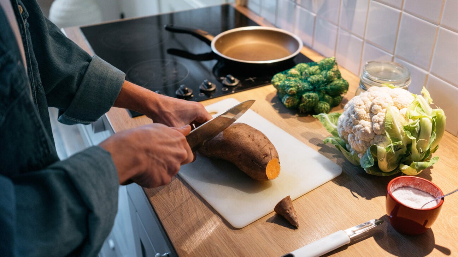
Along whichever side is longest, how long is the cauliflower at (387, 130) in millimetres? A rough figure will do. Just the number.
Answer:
242
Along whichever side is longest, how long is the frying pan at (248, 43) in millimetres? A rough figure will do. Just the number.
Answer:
374
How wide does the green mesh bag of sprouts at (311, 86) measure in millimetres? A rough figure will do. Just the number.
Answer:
158
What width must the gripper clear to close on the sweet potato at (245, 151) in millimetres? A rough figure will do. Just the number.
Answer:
81
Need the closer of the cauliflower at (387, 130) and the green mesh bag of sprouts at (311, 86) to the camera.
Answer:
cauliflower
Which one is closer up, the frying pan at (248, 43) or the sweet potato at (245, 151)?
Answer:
sweet potato
